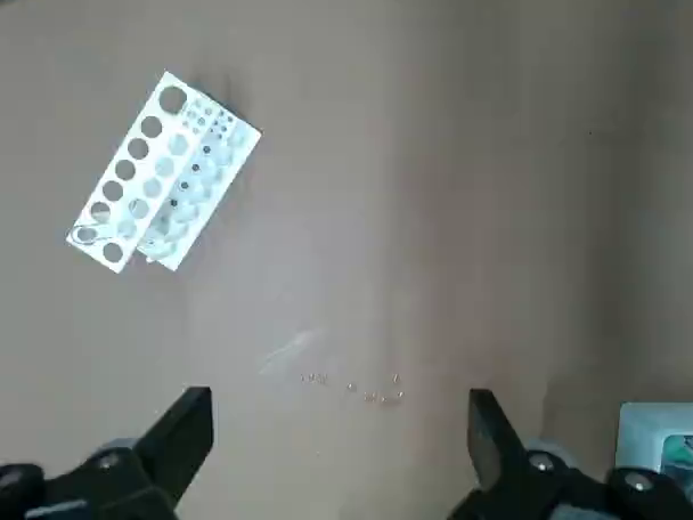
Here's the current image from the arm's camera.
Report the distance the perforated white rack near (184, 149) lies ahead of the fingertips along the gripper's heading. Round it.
34 cm.

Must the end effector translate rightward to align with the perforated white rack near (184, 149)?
Nope.

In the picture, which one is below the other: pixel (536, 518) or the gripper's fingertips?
Pixel (536, 518).

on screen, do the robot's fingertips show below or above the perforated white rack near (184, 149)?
Below.

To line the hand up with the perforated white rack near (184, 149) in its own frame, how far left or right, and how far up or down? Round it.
20 cm to the left / 12 cm up.

